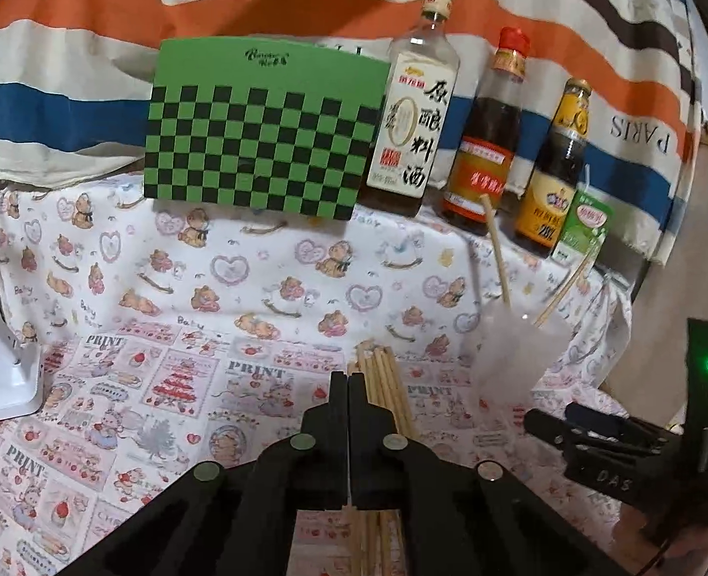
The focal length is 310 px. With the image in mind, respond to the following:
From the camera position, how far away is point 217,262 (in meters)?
0.26

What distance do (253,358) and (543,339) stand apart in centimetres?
27.9

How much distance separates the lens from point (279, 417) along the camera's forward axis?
0.23 m

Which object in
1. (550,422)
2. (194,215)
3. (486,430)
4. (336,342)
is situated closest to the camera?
(550,422)

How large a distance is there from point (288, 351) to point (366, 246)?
13.0 centimetres

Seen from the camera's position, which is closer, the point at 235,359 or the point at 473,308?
the point at 235,359

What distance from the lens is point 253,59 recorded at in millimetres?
161

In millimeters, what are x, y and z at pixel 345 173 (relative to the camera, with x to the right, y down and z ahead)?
(-6, -86, 219)

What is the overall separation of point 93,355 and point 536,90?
0.57 m

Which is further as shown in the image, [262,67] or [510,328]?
[510,328]

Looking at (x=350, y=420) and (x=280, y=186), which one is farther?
(x=280, y=186)

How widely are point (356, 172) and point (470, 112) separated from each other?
172mm

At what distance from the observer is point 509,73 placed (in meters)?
0.24

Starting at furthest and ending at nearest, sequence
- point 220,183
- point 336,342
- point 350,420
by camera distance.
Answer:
point 336,342 > point 220,183 > point 350,420

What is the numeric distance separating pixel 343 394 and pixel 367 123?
186mm

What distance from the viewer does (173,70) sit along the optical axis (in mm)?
151

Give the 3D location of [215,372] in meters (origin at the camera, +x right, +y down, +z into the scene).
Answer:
(-0.124, 0.075, 0.248)

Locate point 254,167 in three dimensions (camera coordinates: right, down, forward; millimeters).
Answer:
(-72, -89, 205)

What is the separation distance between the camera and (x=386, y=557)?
0.14 metres

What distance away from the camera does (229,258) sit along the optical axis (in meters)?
0.26

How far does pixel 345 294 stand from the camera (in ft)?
0.98

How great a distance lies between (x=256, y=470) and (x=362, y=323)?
260mm

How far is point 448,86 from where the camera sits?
235mm
